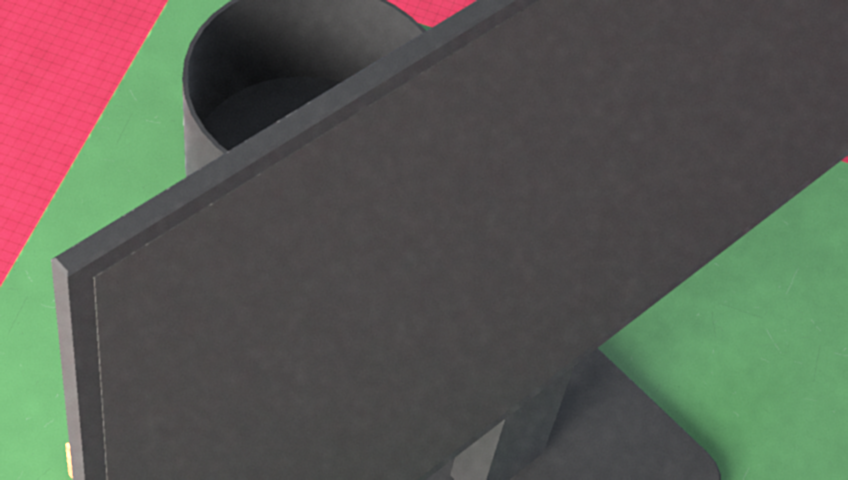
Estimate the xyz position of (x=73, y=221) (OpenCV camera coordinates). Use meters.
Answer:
(-0.229, -0.012, 1.149)

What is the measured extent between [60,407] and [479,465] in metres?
0.259

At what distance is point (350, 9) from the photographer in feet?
3.873

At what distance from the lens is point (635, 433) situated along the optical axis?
109.5cm

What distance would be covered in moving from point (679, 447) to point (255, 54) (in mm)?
390

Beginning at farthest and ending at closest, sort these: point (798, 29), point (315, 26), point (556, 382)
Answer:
point (315, 26)
point (556, 382)
point (798, 29)

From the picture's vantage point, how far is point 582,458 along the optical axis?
1.080m

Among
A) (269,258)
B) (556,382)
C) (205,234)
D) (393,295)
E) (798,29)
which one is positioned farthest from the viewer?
(556,382)

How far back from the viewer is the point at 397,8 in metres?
1.161

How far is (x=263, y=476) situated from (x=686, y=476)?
41.6 cm

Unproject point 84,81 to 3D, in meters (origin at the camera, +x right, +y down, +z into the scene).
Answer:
(-0.432, -0.202, 2.243)

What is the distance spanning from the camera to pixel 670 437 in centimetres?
109.6

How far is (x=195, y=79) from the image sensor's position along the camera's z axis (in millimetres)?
1151

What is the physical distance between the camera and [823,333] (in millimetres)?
1167

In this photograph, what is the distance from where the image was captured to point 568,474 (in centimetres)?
107.3

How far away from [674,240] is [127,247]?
0.458m

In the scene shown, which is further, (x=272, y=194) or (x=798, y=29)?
(x=798, y=29)

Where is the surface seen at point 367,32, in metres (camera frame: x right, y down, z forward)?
(-0.038, -0.140, 1.192)

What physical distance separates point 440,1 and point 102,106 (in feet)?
1.596

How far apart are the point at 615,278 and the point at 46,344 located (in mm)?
387

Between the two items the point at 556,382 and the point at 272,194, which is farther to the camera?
the point at 556,382

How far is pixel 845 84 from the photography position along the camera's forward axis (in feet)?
3.132
